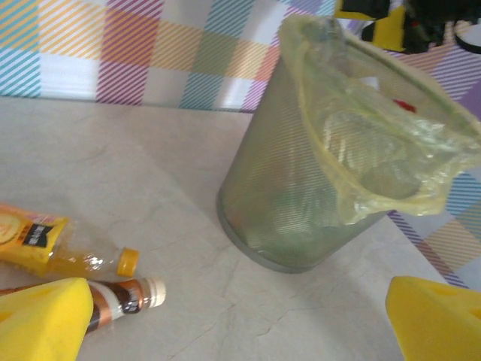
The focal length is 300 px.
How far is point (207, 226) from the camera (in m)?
0.449
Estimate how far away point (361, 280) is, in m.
0.501
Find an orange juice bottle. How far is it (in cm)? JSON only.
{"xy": [40, 241], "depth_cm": 27.7}
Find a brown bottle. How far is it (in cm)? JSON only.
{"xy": [125, 298], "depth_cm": 29.2}
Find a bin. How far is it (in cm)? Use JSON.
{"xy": [301, 210], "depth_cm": 36.0}
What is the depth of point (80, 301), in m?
0.087
